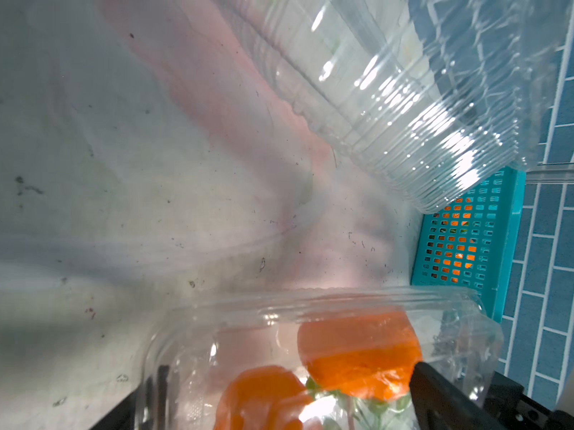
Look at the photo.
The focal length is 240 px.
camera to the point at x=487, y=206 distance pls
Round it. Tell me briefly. In camera coordinates, the point at x=487, y=206 has a depth of 31 centimetres.
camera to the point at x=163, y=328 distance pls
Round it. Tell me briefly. In camera coordinates, the point at x=163, y=328 has a depth of 12 centimetres.
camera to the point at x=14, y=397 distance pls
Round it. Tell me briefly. In camera coordinates, the point at x=14, y=397 has a depth of 8 centimetres.
